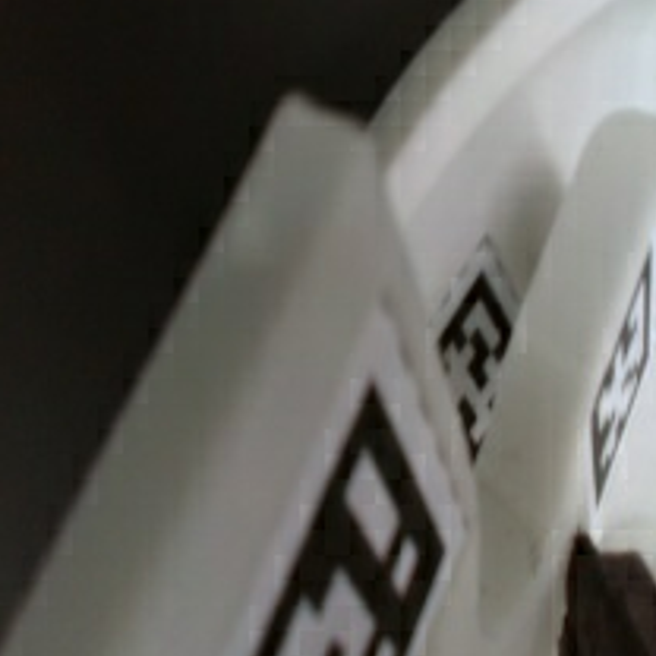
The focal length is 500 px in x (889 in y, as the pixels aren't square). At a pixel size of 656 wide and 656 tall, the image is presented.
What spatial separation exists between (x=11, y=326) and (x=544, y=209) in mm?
104

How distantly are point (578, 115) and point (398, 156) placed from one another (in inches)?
1.69

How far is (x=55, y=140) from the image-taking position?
3.40 inches

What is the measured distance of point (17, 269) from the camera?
0.295ft

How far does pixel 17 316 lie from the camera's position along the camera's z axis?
92mm

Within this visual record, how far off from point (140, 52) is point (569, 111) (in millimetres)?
81

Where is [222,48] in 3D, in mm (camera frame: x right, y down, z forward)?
(-18, -27, 87)

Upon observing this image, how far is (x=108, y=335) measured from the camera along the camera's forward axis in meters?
0.095

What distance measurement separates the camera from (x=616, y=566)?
0.076 m

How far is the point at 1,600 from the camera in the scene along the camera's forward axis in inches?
4.08

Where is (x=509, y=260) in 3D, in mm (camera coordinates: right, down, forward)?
(37, -8, 103)

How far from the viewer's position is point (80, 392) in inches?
3.80

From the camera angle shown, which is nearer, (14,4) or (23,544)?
(14,4)

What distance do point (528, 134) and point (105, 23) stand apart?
7.8cm

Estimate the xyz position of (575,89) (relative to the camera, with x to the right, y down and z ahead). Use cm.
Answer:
(4.8, -2.6, 9.7)

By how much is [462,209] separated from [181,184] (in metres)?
0.053

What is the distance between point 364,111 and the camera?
0.306 feet

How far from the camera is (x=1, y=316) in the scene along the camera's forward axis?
91mm
